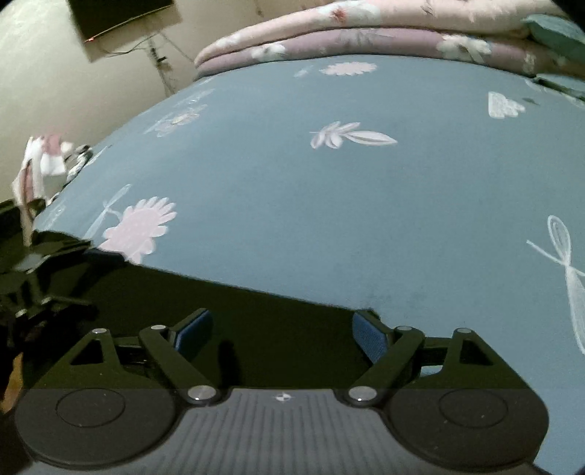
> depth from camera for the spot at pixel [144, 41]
131.3cm.
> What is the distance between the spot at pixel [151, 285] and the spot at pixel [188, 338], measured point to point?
13.3cm.
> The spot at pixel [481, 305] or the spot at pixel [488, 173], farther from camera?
The spot at pixel [488, 173].
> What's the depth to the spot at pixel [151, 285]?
21.6cm.
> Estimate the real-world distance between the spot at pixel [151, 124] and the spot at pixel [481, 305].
96.6cm.
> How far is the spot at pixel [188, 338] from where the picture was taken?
10.6cm.
